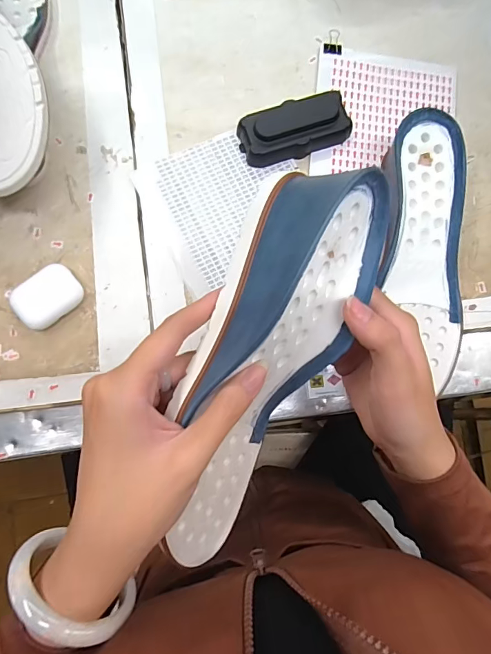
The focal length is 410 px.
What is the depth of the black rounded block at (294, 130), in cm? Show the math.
Edge pixels: (240, 149), (346, 112)
Physical size ≈ 11.1 cm
Size in the image = sqrt((346 - 240)^2 + (149 - 112)^2) = 112 px
Distance = focal length * physical size / size in the image = 410 * 11.1 / 112 = 40.6 cm
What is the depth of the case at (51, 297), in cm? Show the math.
Edge pixels: (18, 318), (75, 276)
Physical size ≈ 6.5 cm
Size in the image = sqrt((75 - 18)^2 + (318 - 276)^2) = 71 px
Distance = focal length * physical size / size in the image = 410 * 6.5 / 71 = 37.5 cm
